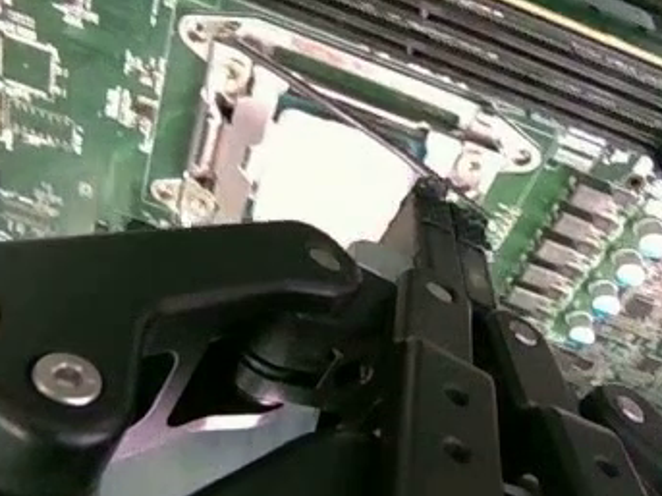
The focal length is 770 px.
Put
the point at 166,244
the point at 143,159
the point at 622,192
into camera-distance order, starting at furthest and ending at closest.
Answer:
1. the point at 143,159
2. the point at 622,192
3. the point at 166,244

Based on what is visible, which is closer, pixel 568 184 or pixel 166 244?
pixel 166 244

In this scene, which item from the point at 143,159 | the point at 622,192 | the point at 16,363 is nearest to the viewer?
the point at 16,363

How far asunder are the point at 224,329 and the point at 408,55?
116mm

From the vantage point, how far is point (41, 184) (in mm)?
251

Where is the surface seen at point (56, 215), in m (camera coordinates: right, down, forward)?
(-0.090, -0.011, 0.258)

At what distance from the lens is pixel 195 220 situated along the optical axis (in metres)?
0.241

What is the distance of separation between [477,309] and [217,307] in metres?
0.048

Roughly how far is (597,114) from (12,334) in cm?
16.2

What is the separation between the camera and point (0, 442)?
0.068 meters

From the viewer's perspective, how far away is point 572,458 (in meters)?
0.087

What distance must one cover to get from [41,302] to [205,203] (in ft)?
0.513

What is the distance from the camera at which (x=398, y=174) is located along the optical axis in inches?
8.44

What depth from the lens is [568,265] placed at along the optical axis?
9.07 inches

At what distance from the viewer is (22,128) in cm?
23.8

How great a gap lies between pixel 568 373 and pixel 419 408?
0.193 meters

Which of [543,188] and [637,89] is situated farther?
[543,188]

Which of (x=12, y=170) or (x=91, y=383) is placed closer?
(x=91, y=383)

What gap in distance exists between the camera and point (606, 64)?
189mm

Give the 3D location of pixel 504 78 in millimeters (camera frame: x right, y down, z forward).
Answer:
(44, -43, 194)

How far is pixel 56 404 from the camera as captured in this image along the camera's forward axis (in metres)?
0.070

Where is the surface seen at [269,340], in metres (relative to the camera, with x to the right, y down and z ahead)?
(-0.008, 0.013, 0.106)

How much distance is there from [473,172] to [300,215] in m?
0.053
